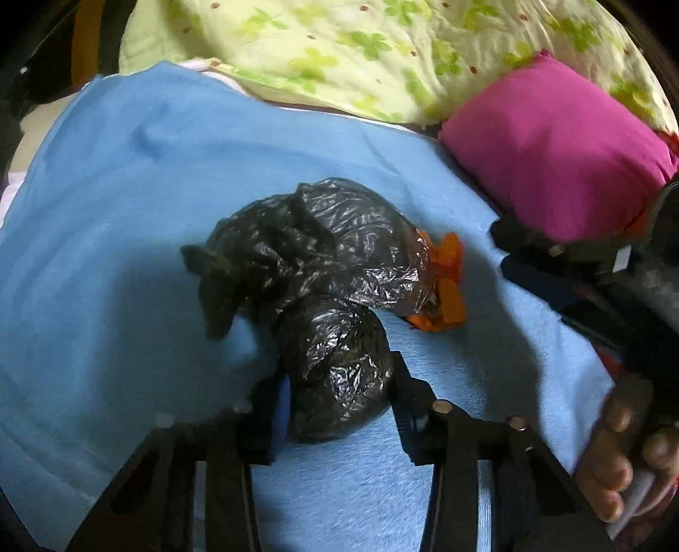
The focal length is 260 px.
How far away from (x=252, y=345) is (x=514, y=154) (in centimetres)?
38.1

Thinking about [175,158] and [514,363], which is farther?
[175,158]

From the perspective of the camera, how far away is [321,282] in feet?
0.314

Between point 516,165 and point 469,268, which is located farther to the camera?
point 516,165

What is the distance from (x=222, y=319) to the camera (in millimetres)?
98

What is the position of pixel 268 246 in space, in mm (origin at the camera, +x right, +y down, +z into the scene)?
(-26, -17, 93)

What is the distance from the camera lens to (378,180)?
0.243m

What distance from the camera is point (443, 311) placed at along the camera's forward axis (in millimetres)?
148

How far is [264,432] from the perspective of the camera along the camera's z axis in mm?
65

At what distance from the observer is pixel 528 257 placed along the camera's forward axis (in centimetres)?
9.9

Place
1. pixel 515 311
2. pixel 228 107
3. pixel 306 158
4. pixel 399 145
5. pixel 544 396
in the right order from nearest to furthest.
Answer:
1. pixel 544 396
2. pixel 515 311
3. pixel 306 158
4. pixel 228 107
5. pixel 399 145

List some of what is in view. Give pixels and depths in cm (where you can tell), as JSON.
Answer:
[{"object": "black plastic trash bag", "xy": [323, 272], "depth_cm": 9.6}, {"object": "light blue blanket", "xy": [127, 204], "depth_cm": 15.9}, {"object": "magenta pillow", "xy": [556, 149]}]

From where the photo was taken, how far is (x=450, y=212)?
25.1 centimetres

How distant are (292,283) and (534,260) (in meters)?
0.110

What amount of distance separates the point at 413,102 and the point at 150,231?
1.996 feet

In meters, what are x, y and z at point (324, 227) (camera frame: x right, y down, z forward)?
(-0.005, -0.025, 0.099)

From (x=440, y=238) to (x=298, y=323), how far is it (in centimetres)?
16.8

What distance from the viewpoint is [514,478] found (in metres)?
0.041
